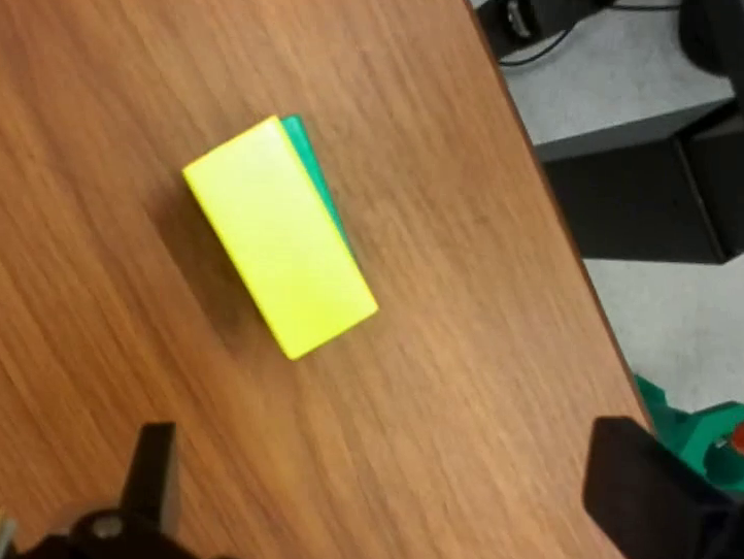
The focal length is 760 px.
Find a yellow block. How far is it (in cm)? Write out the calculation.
Pixel: (246, 177)
Endpoints: (227, 141), (336, 334)
Span in pixels = √((336 − 227)² + (334 − 141)²) = 222 px
Real span ≈ 5.8 cm
Distance from the camera = focal length × real span / span in pixels = 760 × 5.8 / 222 = 19.9 cm
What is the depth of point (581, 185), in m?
0.51
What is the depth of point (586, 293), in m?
0.26
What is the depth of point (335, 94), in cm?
24.2
